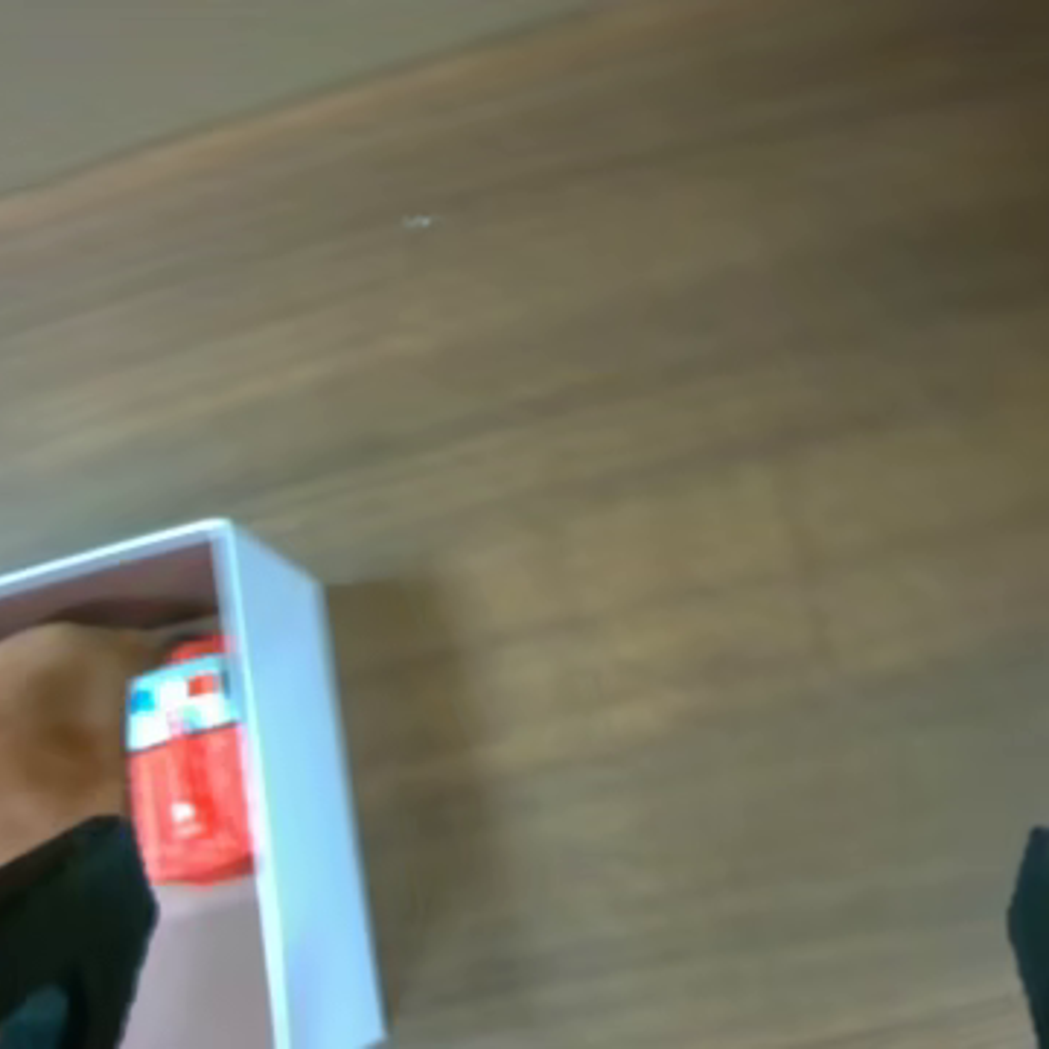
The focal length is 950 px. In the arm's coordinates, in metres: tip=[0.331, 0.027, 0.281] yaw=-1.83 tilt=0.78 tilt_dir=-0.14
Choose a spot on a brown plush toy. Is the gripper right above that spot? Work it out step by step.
Brown plush toy: at (13, 738)
Spot straight below the gripper: (662, 860)
Offset right in the picture ≈ -0.233 m
Offset up in the picture ≈ 0.039 m
Picture right, in the arm's axes = (cos(yaw), sin(yaw)) = (cos(-1.83), sin(-1.83)) = (-0.256, -0.967)
Picture up, in the arm's axes = (-sin(yaw), cos(yaw)) = (0.967, -0.256)
Move = offset right · picture right + offset up · picture up = -0.233 · (-0.256, -0.967) + 0.039 · (0.967, -0.256) = (0.097, 0.215) m
Goal = tip + move = (0.331, 0.027) + (0.097, 0.215) = (0.428, 0.242) m
Length of the move = √(0.097² + 0.215²) = 0.236 m
Lined up (within 0.02 m)? 0.236 ≥ 0.02, so no
